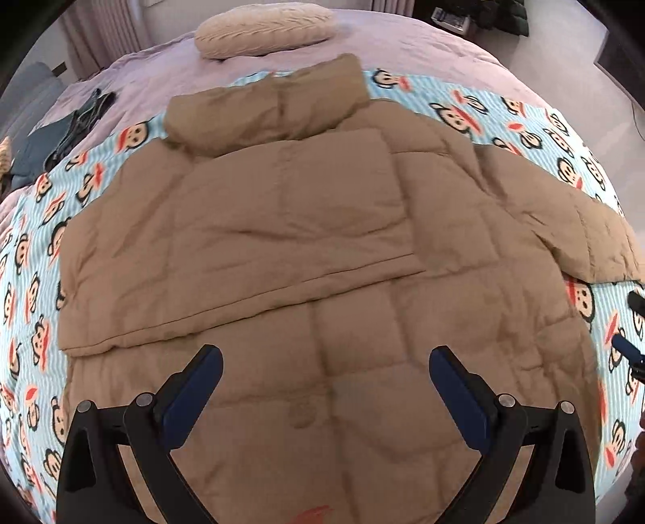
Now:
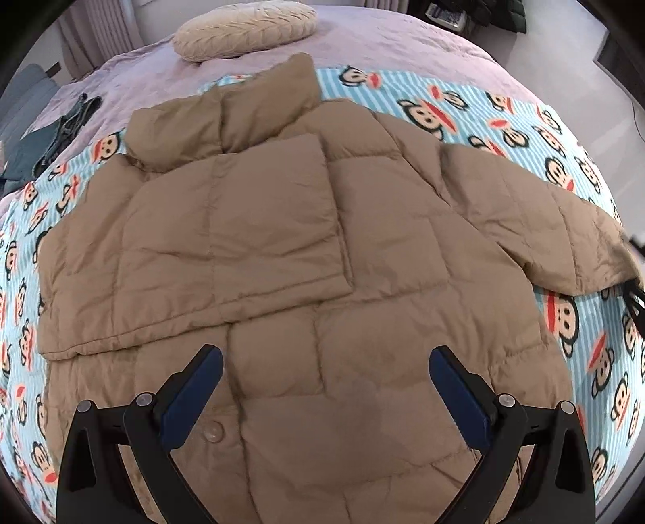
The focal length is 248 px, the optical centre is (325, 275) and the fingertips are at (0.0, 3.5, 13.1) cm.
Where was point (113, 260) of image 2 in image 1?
[164, 242]
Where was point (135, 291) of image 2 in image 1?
[198, 272]
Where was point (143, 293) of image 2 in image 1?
[211, 273]
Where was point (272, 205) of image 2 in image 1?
[349, 188]
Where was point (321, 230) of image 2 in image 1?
[395, 213]
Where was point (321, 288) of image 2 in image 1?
[399, 265]
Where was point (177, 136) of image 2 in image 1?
[234, 121]
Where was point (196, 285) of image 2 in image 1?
[278, 263]
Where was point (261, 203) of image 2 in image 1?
[338, 186]
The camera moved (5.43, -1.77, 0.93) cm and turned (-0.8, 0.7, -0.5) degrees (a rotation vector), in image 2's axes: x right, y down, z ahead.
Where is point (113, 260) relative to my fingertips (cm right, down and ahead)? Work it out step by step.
Match in image 1: (164, 242)
Lens distortion: too large to triangulate
Estimated depth ~ 16.1 cm
Right of the camera ~ -18.8 cm
Down from the camera ~ -1.3 cm
From the fingertips = (right, down, depth) - fingertips = (-18.8, -1.3, 16.1) - (0.0, 3.5, 13.1) = (-18.8, -4.8, 3.0) cm
Between the fingers? no
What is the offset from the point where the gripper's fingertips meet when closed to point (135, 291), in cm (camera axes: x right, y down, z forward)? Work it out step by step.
Match in image 1: (198, 272)
Lens distortion: too large to triangulate
Estimated depth ~ 15.0 cm
Right of the camera ~ -14.7 cm
Down from the camera ~ 1.3 cm
From the fingertips = (right, down, depth) - fingertips = (-14.7, 1.3, 15.0) - (0.0, 3.5, 13.1) = (-14.7, -2.2, 1.9) cm
Between the fingers? no
